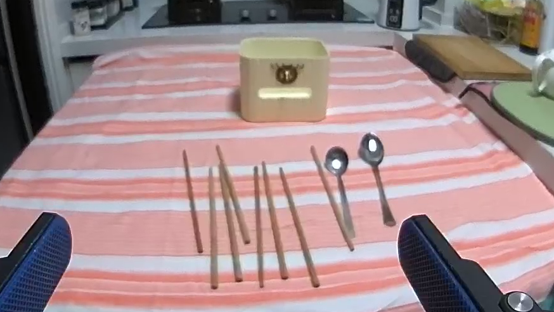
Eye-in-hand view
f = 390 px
To move the spoon @ 371,148 away from the middle of the image, do I slide it right or left? Answer: Right
To move the spoon @ 371,148 toward the frame edge it is already nearest, should the wrist yaw left or right? Answer: Left
